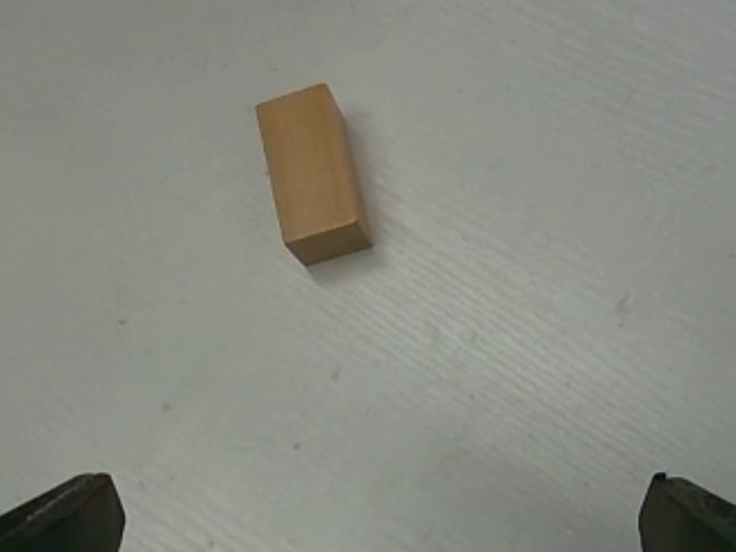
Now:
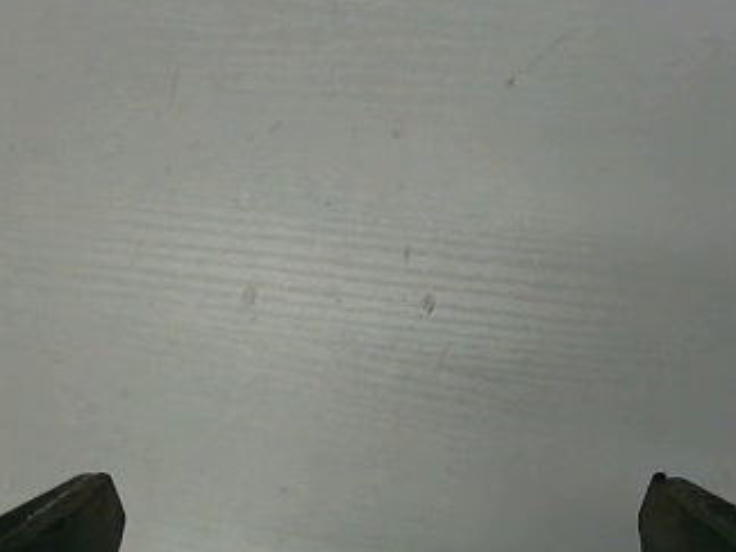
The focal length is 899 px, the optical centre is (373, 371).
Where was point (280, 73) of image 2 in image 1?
[733, 126]
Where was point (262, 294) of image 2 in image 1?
[638, 308]
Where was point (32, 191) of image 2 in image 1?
[463, 136]
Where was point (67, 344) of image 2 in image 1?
[439, 277]
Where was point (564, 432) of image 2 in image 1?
out of view
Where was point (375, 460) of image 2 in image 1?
hidden
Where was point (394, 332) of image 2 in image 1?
out of view
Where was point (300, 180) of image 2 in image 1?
[715, 225]
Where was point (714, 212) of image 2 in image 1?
out of view
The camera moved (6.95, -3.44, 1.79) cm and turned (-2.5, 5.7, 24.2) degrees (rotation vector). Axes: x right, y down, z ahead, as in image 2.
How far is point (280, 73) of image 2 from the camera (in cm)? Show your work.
Match in image 1: (733, 126)
Lens distortion: small
Without the rotation = (733, 126) rotated by (2.5, -5.7, -24.2) degrees = (504, -15)
Shift in x = 504 - 280 = 224 px
Pixels from centre = 504 - 373 = 131 px
Depth = (focal length * move right - pixels from centre * move ahead) / shift = (899 * 6.95 - 131 * 1.79) / 224 = (6248.05 - 234.49) / 224 = 6013.56 / 224 = 26.8 cm
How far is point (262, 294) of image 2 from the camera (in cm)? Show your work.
Match in image 1: (638, 308)
Lens distortion: small
Without the rotation = (638, 308) rotated by (2.5, -5.7, -24.2) degrees = (491, 188)
Shift in x = 491 - 262 = 229 px
Pixels from centre = 491 - 373 = 118 px
Depth = (focal length * move right - pixels from centre * move ahead) / shift = (899 * 6.95 - 118 * 1.79) / 229 = (6248.05 - 211.22) / 229 = 6036.83 / 229 = 26.4 cm
